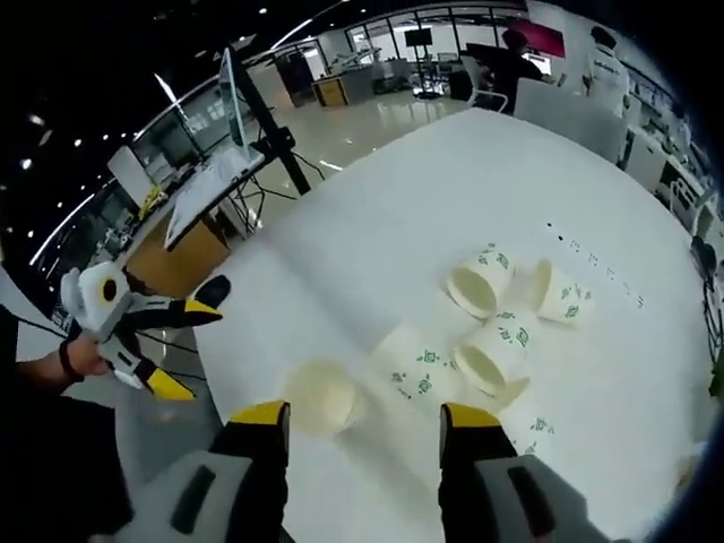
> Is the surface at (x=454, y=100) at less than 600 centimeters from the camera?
yes
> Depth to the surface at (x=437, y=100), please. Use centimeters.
~274.3 centimeters
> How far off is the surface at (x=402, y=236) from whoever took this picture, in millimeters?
~367 millimeters
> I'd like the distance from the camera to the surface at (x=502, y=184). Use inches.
~15.1 inches
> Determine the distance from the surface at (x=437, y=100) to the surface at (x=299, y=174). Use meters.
~3.714 meters
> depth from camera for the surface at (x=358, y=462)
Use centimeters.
~20.8 centimeters
